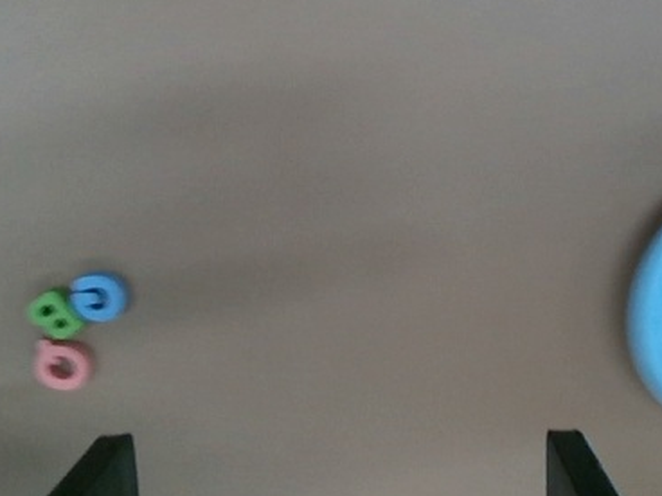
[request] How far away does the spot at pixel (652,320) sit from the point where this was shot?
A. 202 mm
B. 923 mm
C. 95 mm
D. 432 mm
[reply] D.
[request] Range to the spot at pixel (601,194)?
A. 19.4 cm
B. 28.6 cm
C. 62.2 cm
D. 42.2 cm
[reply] D.
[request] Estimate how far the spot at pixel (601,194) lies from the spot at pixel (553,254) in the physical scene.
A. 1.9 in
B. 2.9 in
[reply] A.
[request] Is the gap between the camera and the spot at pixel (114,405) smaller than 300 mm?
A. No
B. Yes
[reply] A.
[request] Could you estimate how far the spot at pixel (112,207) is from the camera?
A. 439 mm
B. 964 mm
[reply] A.
